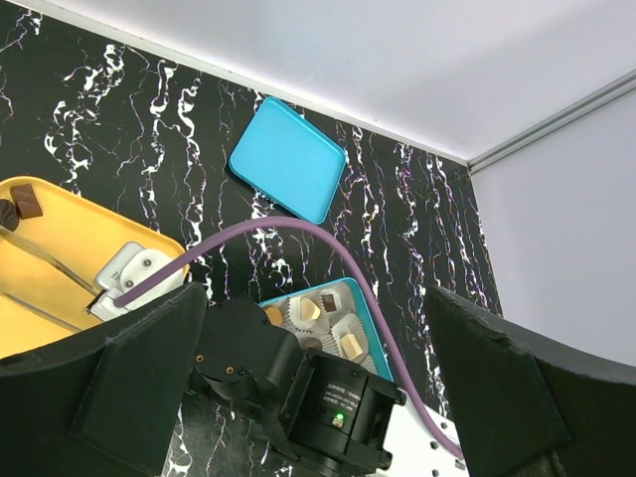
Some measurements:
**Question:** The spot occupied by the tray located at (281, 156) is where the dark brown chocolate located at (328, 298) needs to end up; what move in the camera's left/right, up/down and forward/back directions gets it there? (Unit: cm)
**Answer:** left by 7.8, up by 23.3, forward by 6.5

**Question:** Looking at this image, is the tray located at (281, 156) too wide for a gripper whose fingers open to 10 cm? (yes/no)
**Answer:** Yes.

